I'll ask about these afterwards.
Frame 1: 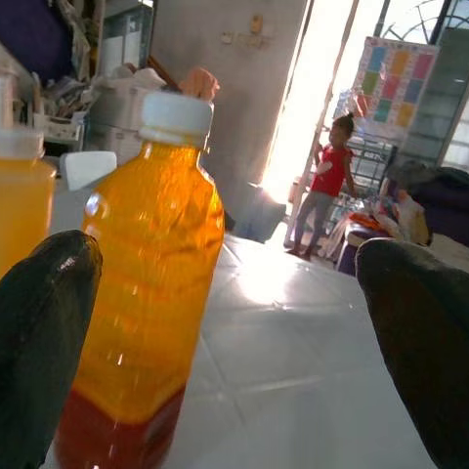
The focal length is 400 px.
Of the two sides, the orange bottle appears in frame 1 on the left.
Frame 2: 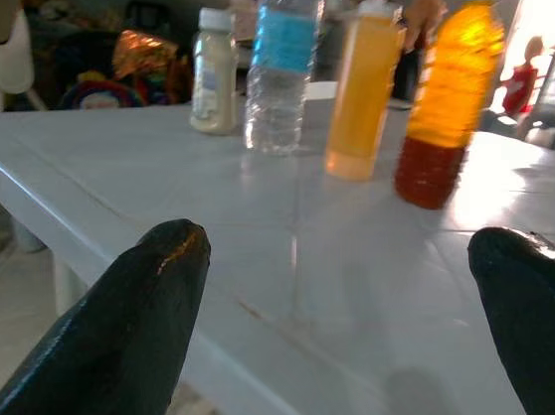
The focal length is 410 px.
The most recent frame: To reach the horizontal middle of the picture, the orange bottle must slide left.
